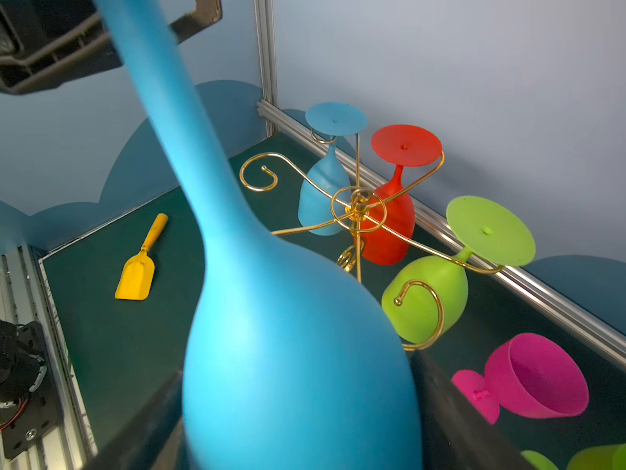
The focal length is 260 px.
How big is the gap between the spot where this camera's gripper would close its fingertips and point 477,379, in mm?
525

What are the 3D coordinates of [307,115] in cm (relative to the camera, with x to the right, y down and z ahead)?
(-0.8, -14.4, 33.3)

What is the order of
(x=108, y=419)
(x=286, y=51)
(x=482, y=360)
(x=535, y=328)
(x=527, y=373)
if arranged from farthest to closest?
(x=286, y=51), (x=535, y=328), (x=482, y=360), (x=108, y=419), (x=527, y=373)

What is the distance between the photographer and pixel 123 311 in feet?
1.75

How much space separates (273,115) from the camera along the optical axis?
84.2 centimetres

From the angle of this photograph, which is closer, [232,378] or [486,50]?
[232,378]

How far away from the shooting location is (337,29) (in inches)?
22.96

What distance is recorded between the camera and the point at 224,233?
63 mm

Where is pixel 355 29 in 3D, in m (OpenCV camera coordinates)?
(0.089, -0.413, 0.553)

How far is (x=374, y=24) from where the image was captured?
0.52 metres

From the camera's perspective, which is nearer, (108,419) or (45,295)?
(108,419)

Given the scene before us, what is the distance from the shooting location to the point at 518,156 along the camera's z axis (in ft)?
1.51

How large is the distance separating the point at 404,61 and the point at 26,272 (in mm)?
929

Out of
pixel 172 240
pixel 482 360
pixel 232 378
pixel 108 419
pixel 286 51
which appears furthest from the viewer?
pixel 286 51

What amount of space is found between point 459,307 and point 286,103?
2.508 ft

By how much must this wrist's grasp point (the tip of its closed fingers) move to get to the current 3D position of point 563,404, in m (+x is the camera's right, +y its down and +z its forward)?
(0.313, 0.149, 0.259)

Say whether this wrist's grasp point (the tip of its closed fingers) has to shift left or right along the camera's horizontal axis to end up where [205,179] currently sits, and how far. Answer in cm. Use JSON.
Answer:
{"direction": "left", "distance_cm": 2.0}

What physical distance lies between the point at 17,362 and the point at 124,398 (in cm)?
17.0

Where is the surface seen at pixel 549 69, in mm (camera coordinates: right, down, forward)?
(329, -216, 377)

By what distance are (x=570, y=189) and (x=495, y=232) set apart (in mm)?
299

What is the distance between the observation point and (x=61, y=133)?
0.53 metres

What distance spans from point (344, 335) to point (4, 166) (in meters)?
0.79

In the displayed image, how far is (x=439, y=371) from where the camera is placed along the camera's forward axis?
88 mm

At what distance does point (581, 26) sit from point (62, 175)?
0.96 meters

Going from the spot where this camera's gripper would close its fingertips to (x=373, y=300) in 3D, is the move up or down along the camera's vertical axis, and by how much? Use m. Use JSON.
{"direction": "up", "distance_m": 0.027}

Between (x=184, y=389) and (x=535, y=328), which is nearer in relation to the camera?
(x=184, y=389)

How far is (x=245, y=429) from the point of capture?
0.06 meters
